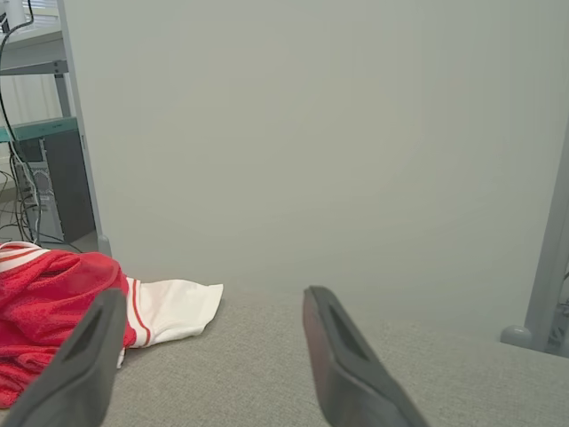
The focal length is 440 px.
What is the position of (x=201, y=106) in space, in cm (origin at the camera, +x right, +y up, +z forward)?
(-16.0, 20.3, 85.2)

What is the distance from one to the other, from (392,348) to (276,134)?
0.487 meters

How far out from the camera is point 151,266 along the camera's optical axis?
104.3 centimetres

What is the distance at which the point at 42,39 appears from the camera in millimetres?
1118

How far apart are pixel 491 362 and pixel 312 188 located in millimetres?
454

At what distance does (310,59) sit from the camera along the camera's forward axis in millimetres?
730

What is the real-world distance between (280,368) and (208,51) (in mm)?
641

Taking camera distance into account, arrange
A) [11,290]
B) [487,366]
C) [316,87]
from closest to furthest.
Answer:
1. [11,290]
2. [487,366]
3. [316,87]

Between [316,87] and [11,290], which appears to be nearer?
[11,290]

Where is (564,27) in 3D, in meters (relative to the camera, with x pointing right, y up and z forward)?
(0.318, 0.212, 0.582)

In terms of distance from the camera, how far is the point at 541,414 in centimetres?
30.9

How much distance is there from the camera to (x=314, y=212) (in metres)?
0.790

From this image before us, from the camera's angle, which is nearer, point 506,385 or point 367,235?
point 506,385

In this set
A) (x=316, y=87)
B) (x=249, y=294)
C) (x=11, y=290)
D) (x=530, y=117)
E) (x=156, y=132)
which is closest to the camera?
(x=11, y=290)

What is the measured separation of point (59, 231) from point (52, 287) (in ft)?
5.317

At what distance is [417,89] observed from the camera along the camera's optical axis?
2.197ft

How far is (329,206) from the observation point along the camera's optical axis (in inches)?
30.43

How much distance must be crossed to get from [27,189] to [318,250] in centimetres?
145.1

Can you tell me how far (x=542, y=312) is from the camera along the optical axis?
0.662 metres

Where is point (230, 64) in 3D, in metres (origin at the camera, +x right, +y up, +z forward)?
(-0.098, 0.261, 0.799)

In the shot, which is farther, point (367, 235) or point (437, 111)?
point (367, 235)

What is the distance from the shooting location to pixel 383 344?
0.396 metres

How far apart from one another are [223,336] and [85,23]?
0.854 metres
